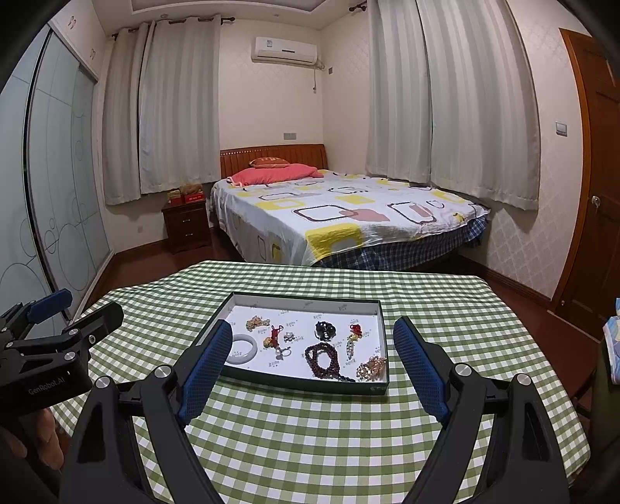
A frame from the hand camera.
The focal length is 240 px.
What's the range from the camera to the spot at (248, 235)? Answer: The distance from the camera to the spot at (248, 235) comes out to 1.3 meters.
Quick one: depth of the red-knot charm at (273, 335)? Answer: In camera coordinates, the red-knot charm at (273, 335) has a depth of 0.4 meters.
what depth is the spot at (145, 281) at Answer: In this image, the depth of the spot at (145, 281) is roughly 1.6 meters.
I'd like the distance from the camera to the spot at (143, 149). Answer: The distance between the lens and the spot at (143, 149) is 1.8 meters.
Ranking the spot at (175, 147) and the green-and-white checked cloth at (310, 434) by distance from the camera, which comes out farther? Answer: Ranking the spot at (175, 147) and the green-and-white checked cloth at (310, 434) by depth, the farther comes out as the spot at (175, 147).
